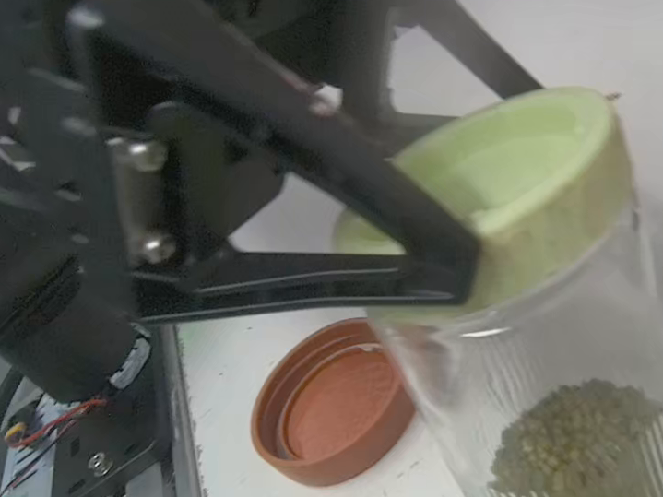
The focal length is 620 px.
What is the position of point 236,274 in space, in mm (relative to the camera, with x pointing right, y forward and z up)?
(-20, 143, -6)

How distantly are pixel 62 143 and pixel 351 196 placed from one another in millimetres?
57

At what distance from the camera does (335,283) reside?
135 millimetres

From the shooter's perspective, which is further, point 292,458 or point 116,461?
point 116,461

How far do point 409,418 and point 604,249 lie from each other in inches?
5.94

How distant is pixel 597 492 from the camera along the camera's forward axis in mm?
155

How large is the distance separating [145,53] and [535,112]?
0.095 m

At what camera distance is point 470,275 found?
0.126m

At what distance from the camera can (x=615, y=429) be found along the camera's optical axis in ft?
0.497

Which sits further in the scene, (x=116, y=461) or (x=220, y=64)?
(x=116, y=461)

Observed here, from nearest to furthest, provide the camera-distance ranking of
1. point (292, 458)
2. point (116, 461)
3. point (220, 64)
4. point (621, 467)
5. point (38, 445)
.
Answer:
point (220, 64) < point (621, 467) < point (292, 458) < point (116, 461) < point (38, 445)

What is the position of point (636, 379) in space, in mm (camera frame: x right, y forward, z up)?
(81, 151, -32)

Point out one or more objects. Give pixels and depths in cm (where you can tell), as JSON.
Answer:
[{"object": "clear glass jar", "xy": [574, 425]}, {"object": "orange-brown lid", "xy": [335, 407], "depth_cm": 28.7}]

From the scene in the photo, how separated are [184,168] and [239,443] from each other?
0.207 meters

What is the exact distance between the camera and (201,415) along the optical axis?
33.9cm

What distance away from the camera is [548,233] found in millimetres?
130

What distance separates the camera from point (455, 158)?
0.166m

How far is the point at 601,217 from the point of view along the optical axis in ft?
0.439
